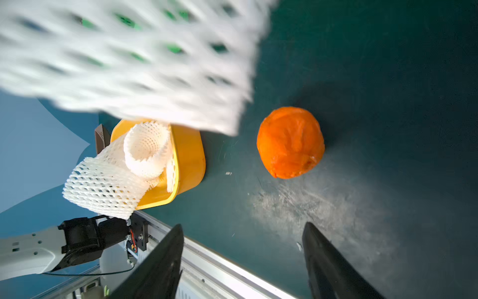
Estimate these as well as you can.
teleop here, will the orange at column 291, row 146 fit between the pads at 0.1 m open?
Yes
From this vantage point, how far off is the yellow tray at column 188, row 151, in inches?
Approx. 10.0 in
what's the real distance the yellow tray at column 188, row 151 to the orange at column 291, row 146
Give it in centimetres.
Approx. 16.4 cm
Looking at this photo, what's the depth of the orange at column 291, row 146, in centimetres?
Approx. 14.7 cm
